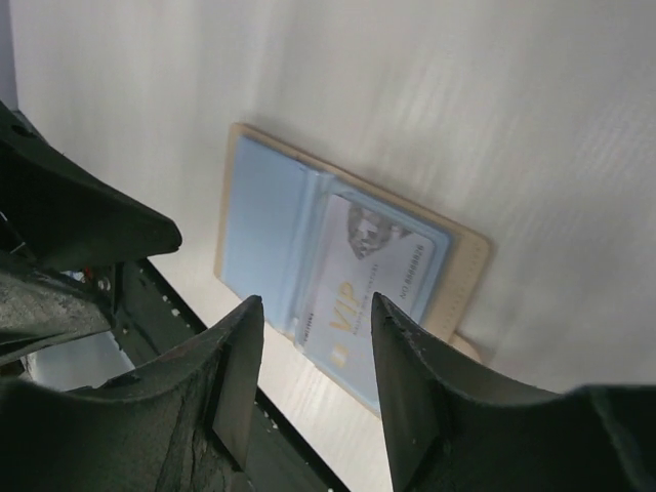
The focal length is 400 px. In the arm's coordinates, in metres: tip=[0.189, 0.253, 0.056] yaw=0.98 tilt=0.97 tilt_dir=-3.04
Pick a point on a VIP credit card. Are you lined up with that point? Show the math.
VIP credit card: pixel (370, 255)
Spot straight below the gripper: (379, 283)
Gap right in the image ≈ -0.006 m
Gap up in the image ≈ 0.012 m
Image right, in the arm's axes = (cos(yaw), sin(yaw)) = (cos(0.98), sin(0.98)) = (0.557, 0.830)
Image up, in the arm's axes = (-sin(yaw), cos(yaw)) = (-0.830, 0.557)
Move = gap right * image right + gap up * image up = -0.006 * (0.557, 0.830) + 0.012 * (-0.830, 0.557) = (-0.013, 0.002) m
New position = tip + move = (0.189, 0.253) + (-0.013, 0.002) = (0.176, 0.255) m
Length of the move = sqrt((-0.013)^2 + 0.002^2) = 0.013 m
Lined up (within 0.02 m)? 0.013 < 0.02, so yes
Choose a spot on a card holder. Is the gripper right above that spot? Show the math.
Card holder: pixel (315, 238)
Spot straight below the gripper: (379, 283)
Gap right in the image ≈ -0.039 m
Gap up in the image ≈ 0.016 m
Image right, in the arm's axes = (cos(yaw), sin(yaw)) = (cos(0.98), sin(0.98)) = (0.557, 0.830)
Image up, in the arm's axes = (-sin(yaw), cos(yaw)) = (-0.830, 0.557)
Move = gap right * image right + gap up * image up = -0.039 * (0.557, 0.830) + 0.016 * (-0.830, 0.557) = (-0.035, -0.023) m
New position = tip + move = (0.189, 0.253) + (-0.035, -0.023) = (0.154, 0.230) m
Length of the move = sqrt((-0.035)^2 + (-0.023)^2) = 0.042 m
Lined up (within 0.02 m)? 0.042 >= 0.02, so no
